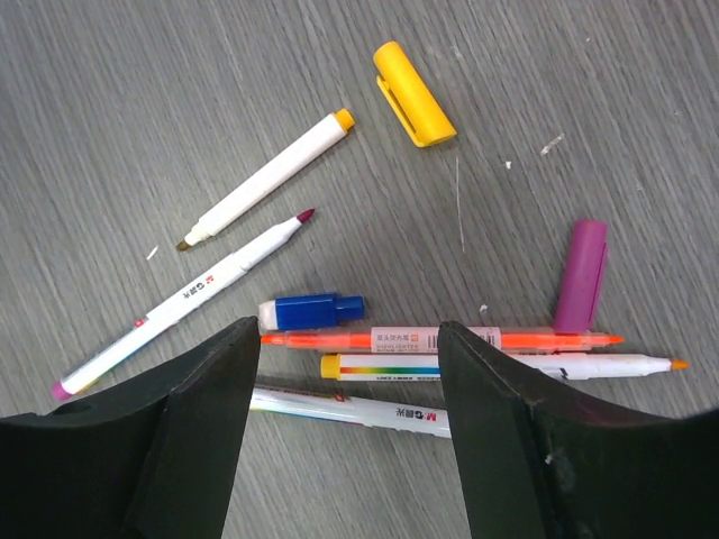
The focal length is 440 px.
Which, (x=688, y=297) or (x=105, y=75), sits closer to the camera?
(x=688, y=297)

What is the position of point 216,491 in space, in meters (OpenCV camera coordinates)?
(-0.033, 0.052, 0.105)

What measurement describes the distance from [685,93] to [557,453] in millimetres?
162

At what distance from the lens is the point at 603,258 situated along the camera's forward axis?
0.16 m

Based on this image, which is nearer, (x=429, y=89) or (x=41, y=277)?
(x=429, y=89)

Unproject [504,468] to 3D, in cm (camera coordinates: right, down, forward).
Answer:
(2.9, 3.7, 8.5)

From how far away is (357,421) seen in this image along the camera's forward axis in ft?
0.56

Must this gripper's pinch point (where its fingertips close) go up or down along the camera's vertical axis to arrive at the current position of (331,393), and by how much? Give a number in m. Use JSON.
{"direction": "down", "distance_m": 0.031}

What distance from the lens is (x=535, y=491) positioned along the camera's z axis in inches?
2.77

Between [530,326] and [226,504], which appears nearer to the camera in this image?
[226,504]

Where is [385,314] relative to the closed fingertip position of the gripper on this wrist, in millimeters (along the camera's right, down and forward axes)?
(15, -2, 27)

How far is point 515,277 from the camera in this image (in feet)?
0.56

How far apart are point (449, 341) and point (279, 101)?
11.6 cm

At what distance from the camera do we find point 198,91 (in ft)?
0.59

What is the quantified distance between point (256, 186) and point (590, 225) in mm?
125

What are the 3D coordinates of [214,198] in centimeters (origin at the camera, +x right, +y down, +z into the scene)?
(-5.8, -3.2, 18.2)

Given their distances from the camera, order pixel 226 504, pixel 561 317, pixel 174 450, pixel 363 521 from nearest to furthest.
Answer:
pixel 174 450
pixel 226 504
pixel 561 317
pixel 363 521

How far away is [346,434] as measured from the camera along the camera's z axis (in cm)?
18.1

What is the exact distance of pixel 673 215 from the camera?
0.533 ft

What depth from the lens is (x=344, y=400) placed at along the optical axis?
174mm

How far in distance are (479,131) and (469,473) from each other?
4.78 inches

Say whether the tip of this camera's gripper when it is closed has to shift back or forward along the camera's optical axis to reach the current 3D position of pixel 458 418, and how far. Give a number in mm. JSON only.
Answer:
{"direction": "back", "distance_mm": 30}

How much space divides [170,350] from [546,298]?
155mm

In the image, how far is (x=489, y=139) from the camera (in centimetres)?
16.8

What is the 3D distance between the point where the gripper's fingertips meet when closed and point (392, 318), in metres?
0.03

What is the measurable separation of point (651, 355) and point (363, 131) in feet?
0.46

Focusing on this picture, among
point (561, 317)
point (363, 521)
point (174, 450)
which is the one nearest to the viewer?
point (174, 450)
